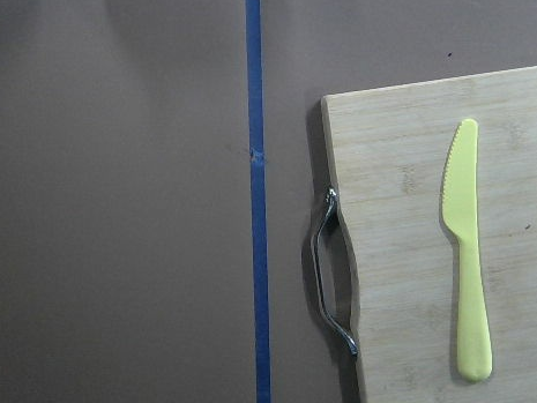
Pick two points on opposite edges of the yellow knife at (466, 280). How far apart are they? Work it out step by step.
Real size ≈ 16.7 cm
Edges: (457, 129), (472, 380)
Apparent size = √((472 − 457)² + (380 − 129)²) = 251 px
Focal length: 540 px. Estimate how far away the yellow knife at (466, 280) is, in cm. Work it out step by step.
Depth = focal length × real size ÷ apparent size = 540 × 16.7 ÷ 251 = 35.9 cm
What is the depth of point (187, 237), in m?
0.368
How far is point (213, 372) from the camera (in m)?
0.368
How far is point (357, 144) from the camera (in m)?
0.357
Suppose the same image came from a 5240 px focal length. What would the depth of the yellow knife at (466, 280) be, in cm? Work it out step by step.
Depth = focal length × real size ÷ apparent size = 5240 × 16.7 ÷ 251 = 348.6 cm
